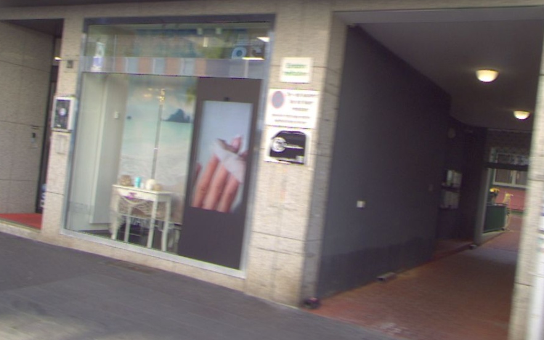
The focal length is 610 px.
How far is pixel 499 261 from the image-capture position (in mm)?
13047

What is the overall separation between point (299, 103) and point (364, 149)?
1.58 meters

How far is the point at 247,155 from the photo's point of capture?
21.9 ft

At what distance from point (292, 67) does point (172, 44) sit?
222 centimetres

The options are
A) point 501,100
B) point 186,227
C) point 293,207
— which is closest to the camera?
point 293,207

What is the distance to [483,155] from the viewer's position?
1580cm

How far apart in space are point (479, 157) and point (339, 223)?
9.98 metres

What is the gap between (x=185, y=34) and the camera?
7922mm

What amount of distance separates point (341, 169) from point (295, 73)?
1.23 metres

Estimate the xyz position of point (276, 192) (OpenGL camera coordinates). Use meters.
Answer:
(0.05, -0.23, -6.44)

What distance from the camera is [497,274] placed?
1099 centimetres

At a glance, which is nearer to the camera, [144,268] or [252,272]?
[252,272]

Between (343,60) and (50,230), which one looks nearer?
(343,60)

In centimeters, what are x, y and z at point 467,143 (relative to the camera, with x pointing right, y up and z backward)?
(503, 66, -1593)

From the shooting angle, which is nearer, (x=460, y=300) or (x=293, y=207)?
(x=293, y=207)

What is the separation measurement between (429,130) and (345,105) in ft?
12.2

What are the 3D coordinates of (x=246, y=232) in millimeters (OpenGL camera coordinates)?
(-287, -651, -6585)

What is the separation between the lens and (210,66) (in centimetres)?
695

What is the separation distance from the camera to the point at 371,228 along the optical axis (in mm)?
8026

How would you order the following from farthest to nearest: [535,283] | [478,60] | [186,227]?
[478,60] → [186,227] → [535,283]

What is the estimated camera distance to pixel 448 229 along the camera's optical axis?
15166 millimetres

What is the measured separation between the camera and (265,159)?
6.54 m

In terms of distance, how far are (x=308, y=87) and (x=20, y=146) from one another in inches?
213
